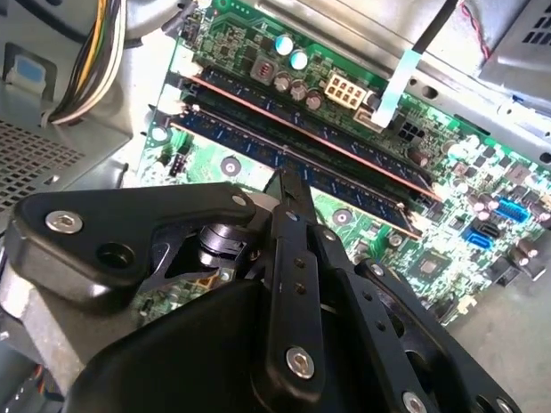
The surface at column 248, row 319 appears at a camera distance of 7.7 cm.
The depth of the surface at column 531, row 21 minus the depth of the surface at column 303, row 247 comes out to 6.0 cm.
The surface at column 87, row 130 lies at roughly 19.1 cm from the camera.
